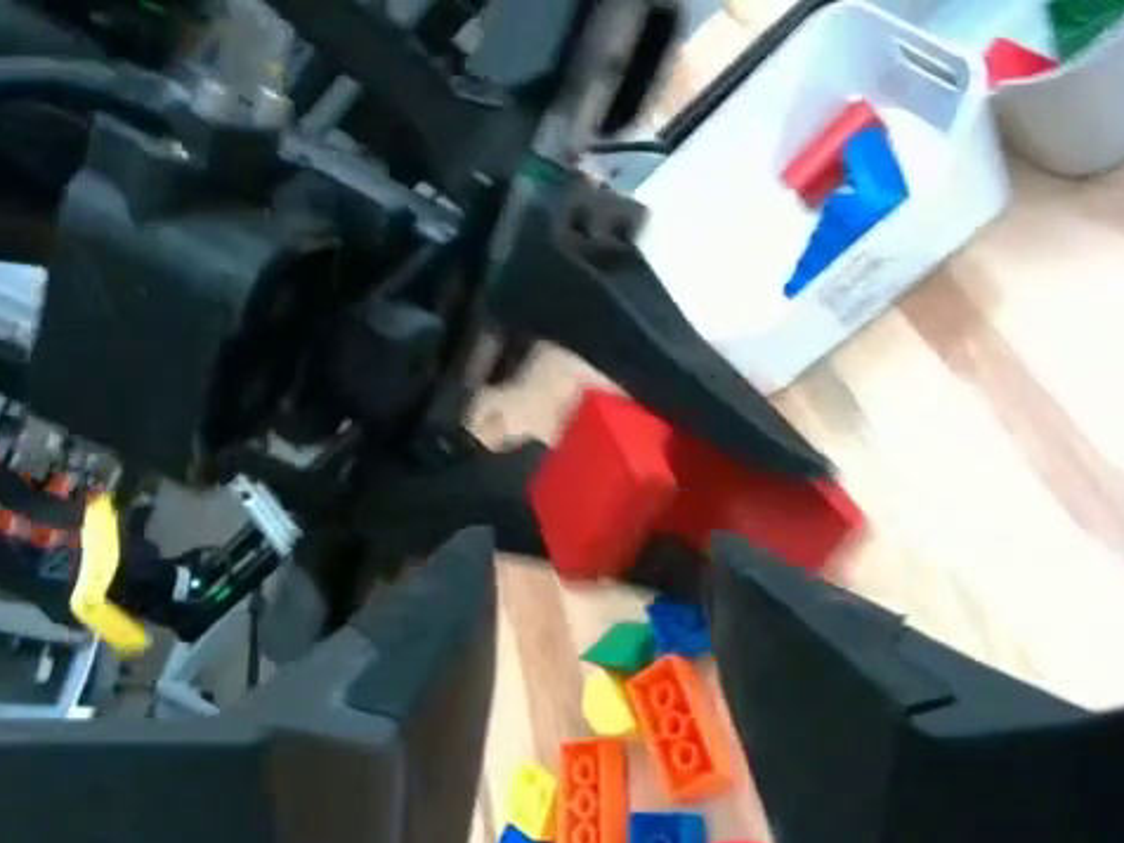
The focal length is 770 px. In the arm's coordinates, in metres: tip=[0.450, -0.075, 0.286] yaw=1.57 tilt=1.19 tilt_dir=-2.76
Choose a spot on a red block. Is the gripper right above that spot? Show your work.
Red block: pixel (629, 485)
Spot straight below the gripper: below the image
Error right in the image: about -0.011 m
Error up in the image: about 0.030 m
Image right, in the arm's axes = (cos(yaw), sin(yaw)) = (cos(1.57), sin(1.57)) = (0.001, 1.000)
Image up, in the arm's axes = (-sin(yaw), cos(yaw)) = (-1.000, 0.001)
Move = error right * image right + error up * image up = -0.011 * (0.001, 1.000) + 0.030 * (-1.000, 0.001) = (-0.030, -0.011) m
Goal = tip + move = (0.450, -0.075) + (-0.030, -0.011) = (0.420, -0.086) m
Length of the move = sqrt((-0.030)^2 + (-0.011)^2) = 0.032 m
Lined up (within 0.02 m)? 0.032 >= 0.02, so no
